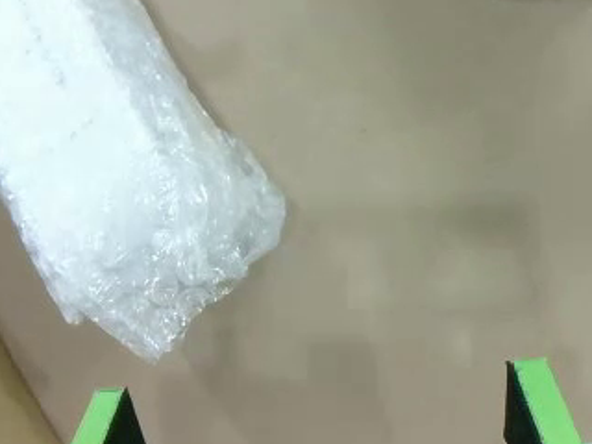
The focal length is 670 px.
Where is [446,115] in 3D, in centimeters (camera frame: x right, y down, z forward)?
(5.6, -4.0, 24.5)

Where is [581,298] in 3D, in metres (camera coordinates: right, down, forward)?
(0.105, 0.029, 0.232)

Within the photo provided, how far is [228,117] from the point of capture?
10.24 inches

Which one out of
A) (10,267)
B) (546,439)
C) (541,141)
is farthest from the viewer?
(10,267)

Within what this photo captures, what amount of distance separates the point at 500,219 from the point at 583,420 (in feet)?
0.272

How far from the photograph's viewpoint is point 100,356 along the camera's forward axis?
0.263 meters

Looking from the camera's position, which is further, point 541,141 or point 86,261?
point 541,141

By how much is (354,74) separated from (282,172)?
0.153 ft

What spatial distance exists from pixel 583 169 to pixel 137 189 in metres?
0.160

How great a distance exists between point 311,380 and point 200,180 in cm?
9.8

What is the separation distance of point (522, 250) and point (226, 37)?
0.465ft

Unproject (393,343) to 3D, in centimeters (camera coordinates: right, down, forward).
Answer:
(3.6, 4.5, 24.3)

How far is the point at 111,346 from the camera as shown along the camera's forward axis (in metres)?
0.263

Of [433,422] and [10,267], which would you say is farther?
[10,267]

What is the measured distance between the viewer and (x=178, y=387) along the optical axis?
257 millimetres

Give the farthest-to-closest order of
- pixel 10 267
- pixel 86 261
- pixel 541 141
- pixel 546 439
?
pixel 10 267
pixel 541 141
pixel 86 261
pixel 546 439

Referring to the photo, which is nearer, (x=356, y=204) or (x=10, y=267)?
(x=356, y=204)

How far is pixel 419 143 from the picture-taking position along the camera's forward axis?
246 millimetres

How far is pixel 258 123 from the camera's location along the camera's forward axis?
10.15 inches

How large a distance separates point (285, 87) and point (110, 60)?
0.085 metres

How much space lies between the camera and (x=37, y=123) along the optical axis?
0.619ft

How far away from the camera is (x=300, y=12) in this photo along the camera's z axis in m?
0.258

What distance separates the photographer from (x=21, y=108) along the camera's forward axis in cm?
19.0
